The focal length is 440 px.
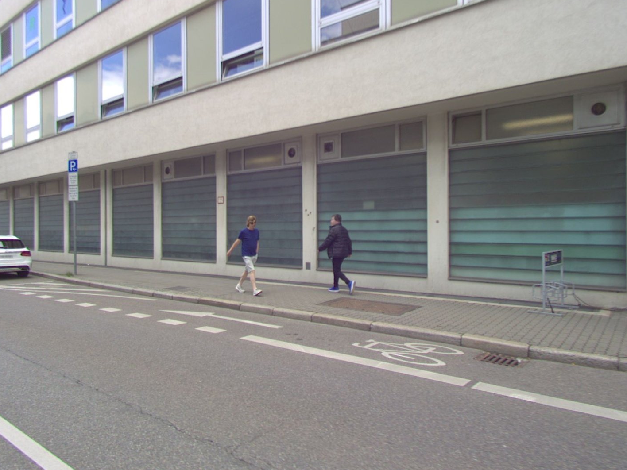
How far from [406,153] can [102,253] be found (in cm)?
1354

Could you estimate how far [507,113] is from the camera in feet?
30.8

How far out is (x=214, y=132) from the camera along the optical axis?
1213 cm

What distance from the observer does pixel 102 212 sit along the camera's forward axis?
17.7 meters

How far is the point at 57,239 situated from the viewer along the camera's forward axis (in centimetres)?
2034

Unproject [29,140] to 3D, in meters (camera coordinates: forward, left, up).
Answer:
(21.01, 14.13, 4.54)

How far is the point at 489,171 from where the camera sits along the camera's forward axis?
29.2 ft

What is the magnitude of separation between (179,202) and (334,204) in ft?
20.1

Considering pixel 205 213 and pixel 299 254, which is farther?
pixel 205 213

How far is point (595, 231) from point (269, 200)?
296 inches

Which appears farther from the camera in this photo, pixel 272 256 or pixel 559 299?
pixel 272 256

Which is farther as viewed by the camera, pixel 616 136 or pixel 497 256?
pixel 497 256

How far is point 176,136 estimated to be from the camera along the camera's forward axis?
1313cm

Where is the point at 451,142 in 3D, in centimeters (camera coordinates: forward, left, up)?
(926, -283, 185)

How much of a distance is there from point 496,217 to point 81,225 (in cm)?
1675

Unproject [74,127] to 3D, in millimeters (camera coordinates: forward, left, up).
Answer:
(17367, 9797, 4256)

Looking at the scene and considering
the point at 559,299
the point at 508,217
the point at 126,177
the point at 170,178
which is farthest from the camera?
the point at 126,177

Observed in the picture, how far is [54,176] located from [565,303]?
64.7ft

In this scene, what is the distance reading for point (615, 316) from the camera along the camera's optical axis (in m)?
7.24

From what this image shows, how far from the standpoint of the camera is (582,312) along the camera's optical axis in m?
7.30

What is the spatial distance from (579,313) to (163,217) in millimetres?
12464

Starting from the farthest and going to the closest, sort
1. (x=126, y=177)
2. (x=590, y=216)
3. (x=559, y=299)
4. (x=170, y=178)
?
(x=126, y=177) → (x=170, y=178) → (x=590, y=216) → (x=559, y=299)

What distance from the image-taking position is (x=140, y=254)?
16.1m
